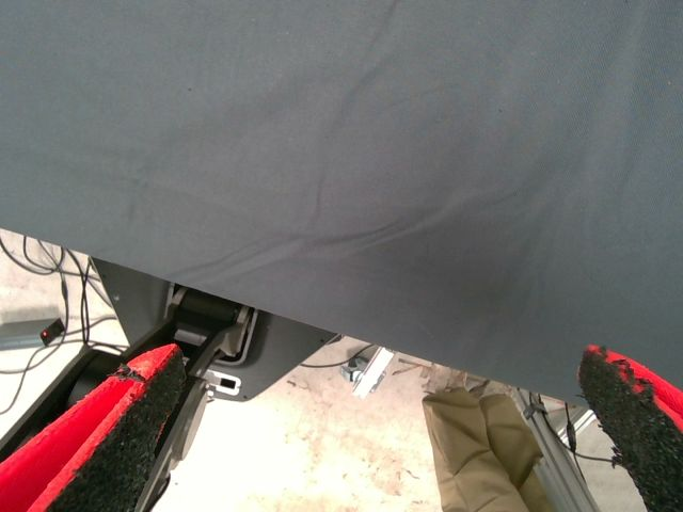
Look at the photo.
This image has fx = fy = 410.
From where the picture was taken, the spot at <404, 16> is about 22cm away.
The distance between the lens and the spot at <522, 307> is 30cm.
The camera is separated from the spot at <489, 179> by 26cm.
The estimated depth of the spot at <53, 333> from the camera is 115cm.
